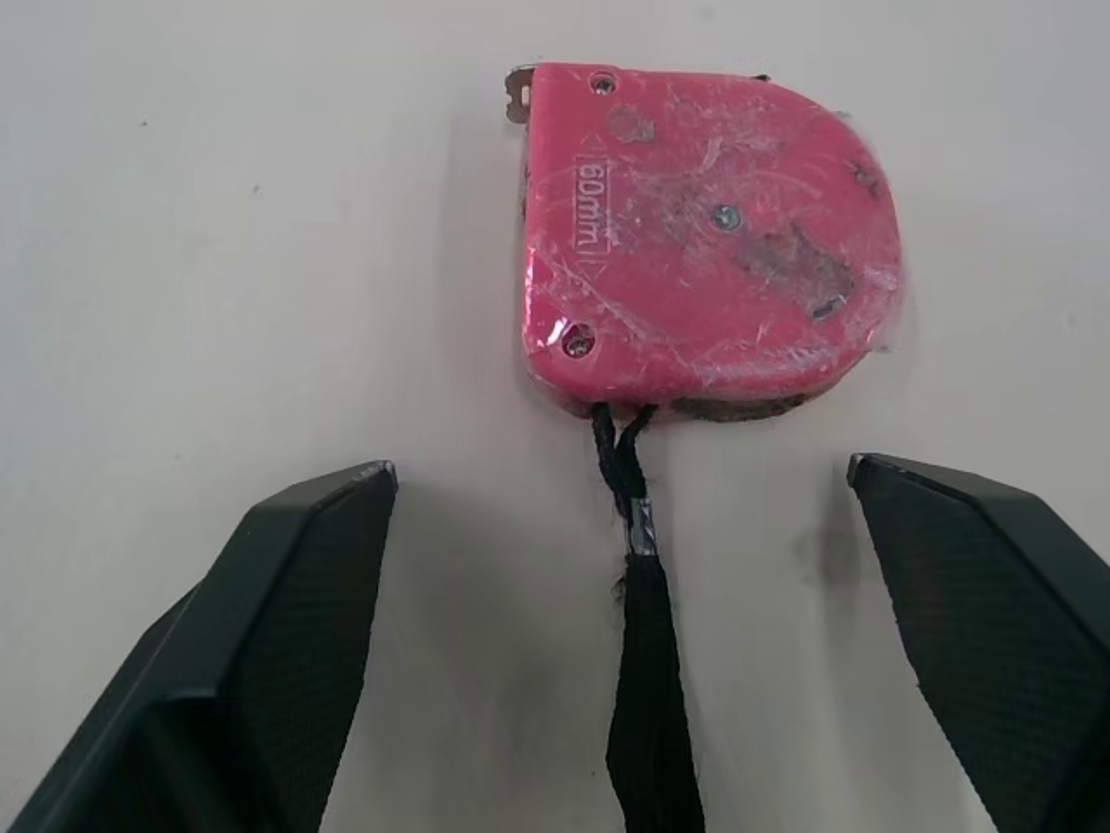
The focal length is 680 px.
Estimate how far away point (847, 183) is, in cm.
10.7
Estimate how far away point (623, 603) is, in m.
0.101
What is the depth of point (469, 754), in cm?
9.3
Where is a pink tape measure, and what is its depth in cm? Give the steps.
Pixel: (710, 242)
Endpoints: (524, 241), (899, 241)
Size in pixels = 899 - 524 = 375 px
Real size ≈ 5.8 cm
Depth = focal length × real size / size in pixels = 680 × 5.8 / 375 = 10.5 cm
